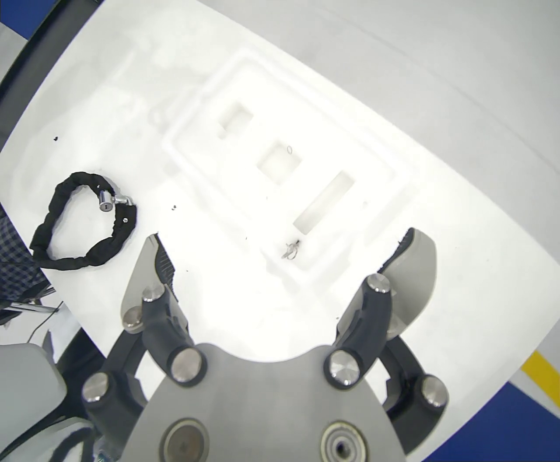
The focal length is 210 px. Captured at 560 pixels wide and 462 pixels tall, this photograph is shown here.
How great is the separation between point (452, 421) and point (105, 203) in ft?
2.000

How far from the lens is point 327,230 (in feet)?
0.888

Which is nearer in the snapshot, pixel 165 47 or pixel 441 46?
pixel 441 46

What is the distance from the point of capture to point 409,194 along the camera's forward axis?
0.917 feet

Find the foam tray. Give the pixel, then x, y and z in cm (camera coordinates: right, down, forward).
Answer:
(349, 144), at (10.2, -10.3, 27.4)

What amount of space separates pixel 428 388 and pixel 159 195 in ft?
1.278

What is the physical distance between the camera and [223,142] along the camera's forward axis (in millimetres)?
302

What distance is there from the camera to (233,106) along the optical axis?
30.3cm

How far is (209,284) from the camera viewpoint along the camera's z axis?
32.8 cm

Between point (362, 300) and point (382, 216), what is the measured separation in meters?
0.244

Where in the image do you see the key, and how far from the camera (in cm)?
[290,250], 27.7 cm

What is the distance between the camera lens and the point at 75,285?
37.1cm

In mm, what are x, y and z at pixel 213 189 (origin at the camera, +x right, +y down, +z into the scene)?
(-84, -45, 292)

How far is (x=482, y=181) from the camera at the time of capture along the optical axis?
25.7 cm

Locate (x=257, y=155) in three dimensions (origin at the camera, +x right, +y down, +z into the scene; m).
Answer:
(-0.022, -0.094, 0.294)

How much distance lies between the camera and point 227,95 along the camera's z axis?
0.303 m

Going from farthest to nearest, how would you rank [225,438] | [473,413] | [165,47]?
1. [165,47]
2. [473,413]
3. [225,438]

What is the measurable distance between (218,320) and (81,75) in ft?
1.824

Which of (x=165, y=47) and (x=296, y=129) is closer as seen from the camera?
(x=296, y=129)
